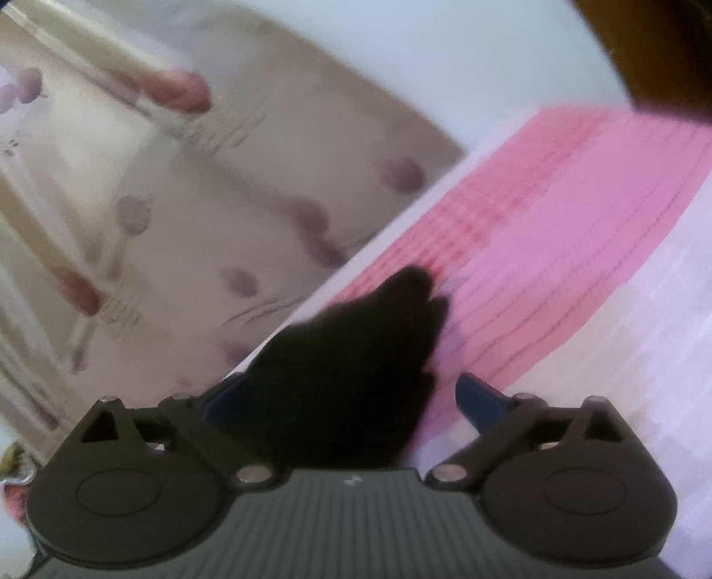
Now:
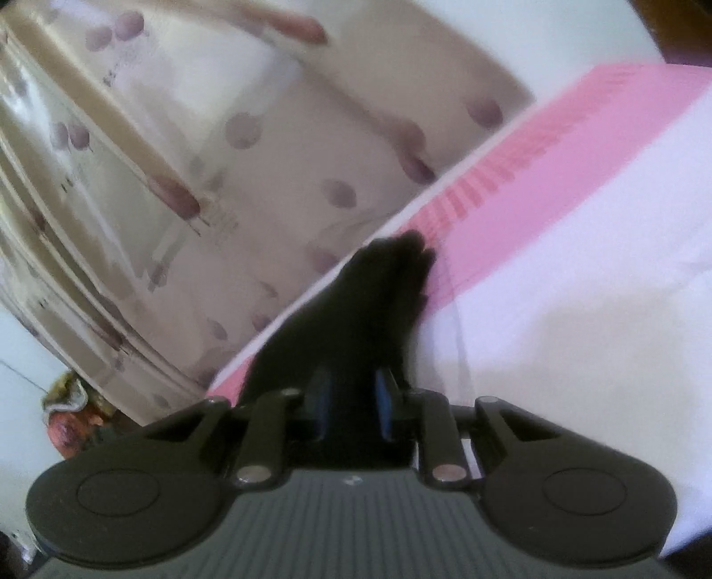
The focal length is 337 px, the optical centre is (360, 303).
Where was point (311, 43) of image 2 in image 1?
[191, 111]
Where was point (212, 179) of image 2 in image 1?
[109, 269]
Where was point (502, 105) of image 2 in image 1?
[423, 165]
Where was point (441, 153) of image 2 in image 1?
[349, 231]
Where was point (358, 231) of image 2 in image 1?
[265, 320]
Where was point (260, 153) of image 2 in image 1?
[152, 241]
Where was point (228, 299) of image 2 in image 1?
[146, 387]
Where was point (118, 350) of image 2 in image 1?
[54, 429]
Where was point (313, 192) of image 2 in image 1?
[210, 282]
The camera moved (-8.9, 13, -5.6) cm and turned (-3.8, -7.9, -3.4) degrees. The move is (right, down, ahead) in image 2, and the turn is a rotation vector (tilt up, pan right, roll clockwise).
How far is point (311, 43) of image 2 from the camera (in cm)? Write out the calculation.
Match in image 1: (191, 111)
Lens distortion: too large to triangulate
Depth: about 45.8 cm
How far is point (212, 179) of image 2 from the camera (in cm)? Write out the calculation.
Match in image 1: (109, 269)
Lens distortion: too large to triangulate
Depth: about 61.2 cm
